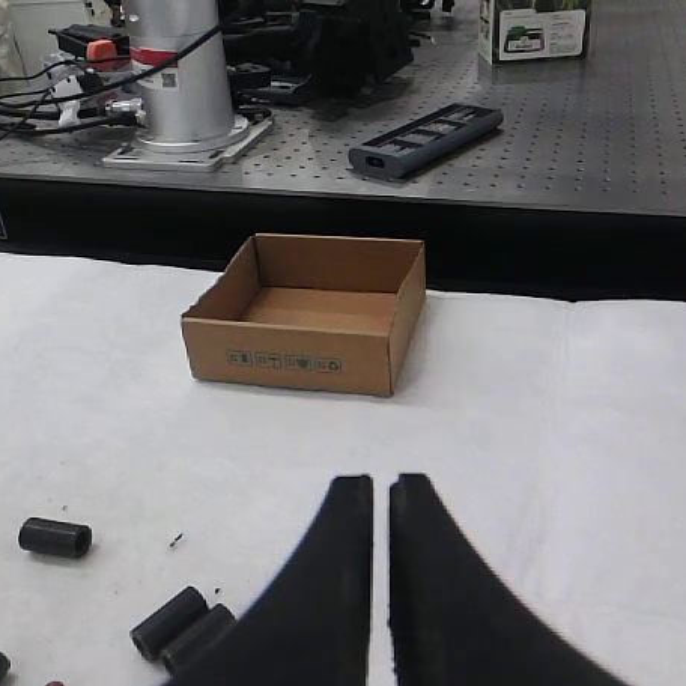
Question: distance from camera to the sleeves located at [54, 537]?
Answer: 15.7 inches

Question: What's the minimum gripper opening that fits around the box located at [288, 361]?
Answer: 6.8 inches

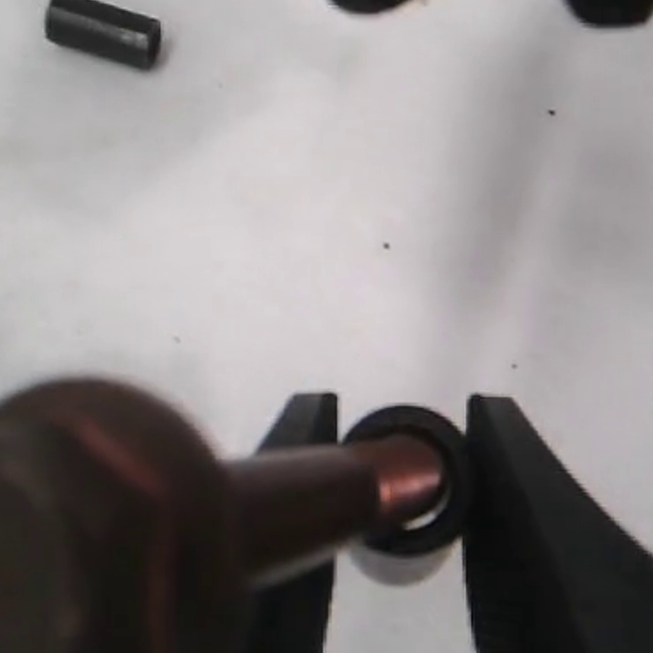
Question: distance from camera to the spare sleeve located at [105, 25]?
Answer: 10.9 inches

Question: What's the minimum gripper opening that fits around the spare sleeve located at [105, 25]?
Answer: 0.6 inches

